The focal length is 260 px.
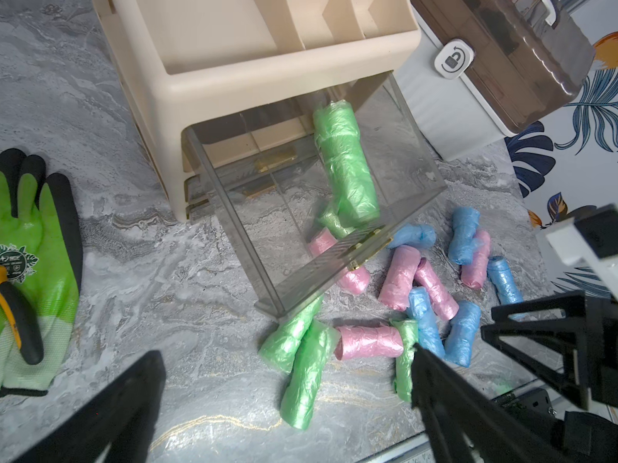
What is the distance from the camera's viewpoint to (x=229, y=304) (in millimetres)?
346

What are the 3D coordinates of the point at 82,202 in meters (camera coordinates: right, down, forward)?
(-0.278, -0.033, 0.296)

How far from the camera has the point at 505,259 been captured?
0.546 metres

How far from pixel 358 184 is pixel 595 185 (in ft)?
2.343

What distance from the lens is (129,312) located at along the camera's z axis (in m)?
0.298

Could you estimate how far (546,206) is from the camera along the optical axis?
70.1 centimetres

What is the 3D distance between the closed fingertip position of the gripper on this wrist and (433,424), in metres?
0.051

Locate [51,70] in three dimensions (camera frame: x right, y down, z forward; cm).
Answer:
(-33.8, -19.8, 30.5)

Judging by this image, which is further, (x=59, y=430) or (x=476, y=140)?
(x=476, y=140)

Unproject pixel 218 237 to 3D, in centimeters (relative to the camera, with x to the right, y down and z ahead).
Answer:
(-12.9, 0.7, 35.5)

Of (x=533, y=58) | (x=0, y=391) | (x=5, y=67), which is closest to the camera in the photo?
(x=0, y=391)

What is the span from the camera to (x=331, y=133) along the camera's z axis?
228mm

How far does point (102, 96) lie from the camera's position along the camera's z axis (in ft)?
1.068

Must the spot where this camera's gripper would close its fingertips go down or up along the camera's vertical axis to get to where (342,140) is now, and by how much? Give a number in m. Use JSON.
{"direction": "up", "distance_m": 0.121}

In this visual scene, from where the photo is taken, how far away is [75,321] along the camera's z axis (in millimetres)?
274

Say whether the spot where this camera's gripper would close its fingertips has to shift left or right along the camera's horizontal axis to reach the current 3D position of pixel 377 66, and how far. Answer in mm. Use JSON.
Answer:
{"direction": "right", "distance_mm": 60}

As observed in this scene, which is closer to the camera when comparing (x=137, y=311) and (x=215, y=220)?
(x=137, y=311)

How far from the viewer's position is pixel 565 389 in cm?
25.4

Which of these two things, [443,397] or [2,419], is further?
[2,419]

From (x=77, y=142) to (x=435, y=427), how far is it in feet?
1.416

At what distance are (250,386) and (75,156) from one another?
0.354 metres

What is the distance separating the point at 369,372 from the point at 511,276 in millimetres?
351

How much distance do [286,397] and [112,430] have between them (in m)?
0.311

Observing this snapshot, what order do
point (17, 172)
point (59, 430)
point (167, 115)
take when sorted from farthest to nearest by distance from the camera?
1. point (17, 172)
2. point (167, 115)
3. point (59, 430)

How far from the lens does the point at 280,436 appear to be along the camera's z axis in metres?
0.345

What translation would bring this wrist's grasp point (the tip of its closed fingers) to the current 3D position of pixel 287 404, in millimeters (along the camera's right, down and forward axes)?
(-22, 158, 240)

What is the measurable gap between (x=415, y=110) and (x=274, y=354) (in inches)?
19.98
